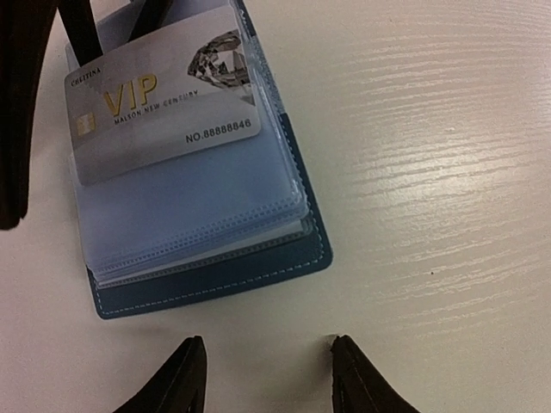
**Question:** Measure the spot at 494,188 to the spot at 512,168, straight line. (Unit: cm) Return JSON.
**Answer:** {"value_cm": 1.4}

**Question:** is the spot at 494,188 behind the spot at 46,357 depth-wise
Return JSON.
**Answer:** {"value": false}

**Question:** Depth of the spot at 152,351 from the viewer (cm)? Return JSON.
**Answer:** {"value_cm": 10.8}

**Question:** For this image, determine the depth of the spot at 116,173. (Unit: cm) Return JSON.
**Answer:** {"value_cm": 10.6}

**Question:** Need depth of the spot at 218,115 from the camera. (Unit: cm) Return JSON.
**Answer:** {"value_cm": 10.1}

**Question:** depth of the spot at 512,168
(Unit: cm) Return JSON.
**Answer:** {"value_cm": 8.9}

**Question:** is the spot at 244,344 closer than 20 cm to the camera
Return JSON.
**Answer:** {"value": true}

